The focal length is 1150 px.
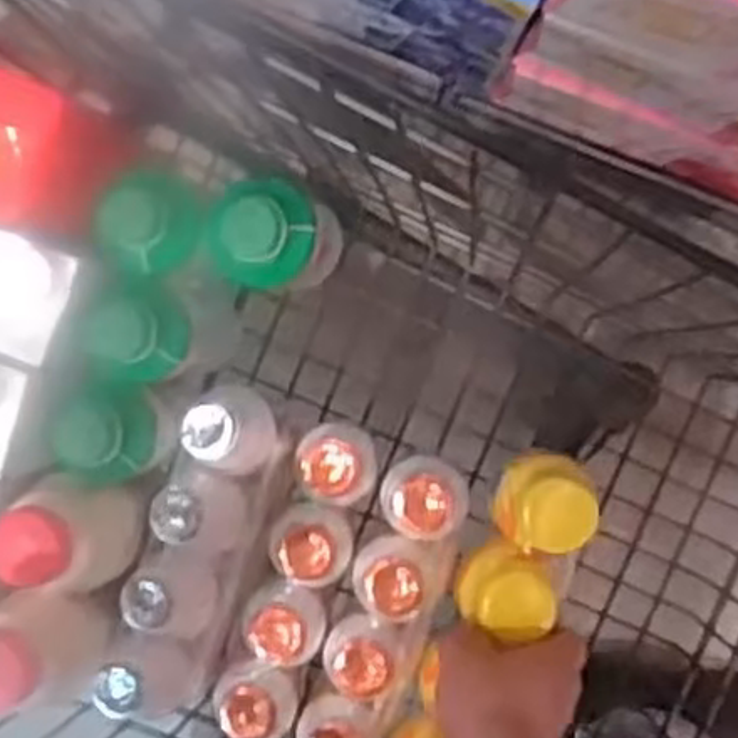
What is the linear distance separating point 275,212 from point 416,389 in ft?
0.697

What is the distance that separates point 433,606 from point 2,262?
0.319m

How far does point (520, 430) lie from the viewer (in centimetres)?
74.9

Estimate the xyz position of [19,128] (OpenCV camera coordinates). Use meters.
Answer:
(-0.168, -0.115, 0.533)

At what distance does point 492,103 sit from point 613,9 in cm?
35.2

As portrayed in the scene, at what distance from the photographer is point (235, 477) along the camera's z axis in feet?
2.156

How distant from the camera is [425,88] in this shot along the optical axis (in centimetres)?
102.9

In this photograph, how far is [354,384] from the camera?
2.463ft

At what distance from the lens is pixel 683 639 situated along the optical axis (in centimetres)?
72.9

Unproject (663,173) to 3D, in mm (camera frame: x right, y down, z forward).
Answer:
(247, -167, 1028)

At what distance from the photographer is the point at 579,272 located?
1158 millimetres

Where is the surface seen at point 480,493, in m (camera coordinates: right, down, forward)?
(0.068, 0.079, 0.744)

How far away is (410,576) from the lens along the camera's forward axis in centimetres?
66.7

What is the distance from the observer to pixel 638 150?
100.6 cm

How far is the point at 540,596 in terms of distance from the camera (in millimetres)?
665

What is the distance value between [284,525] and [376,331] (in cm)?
14.3
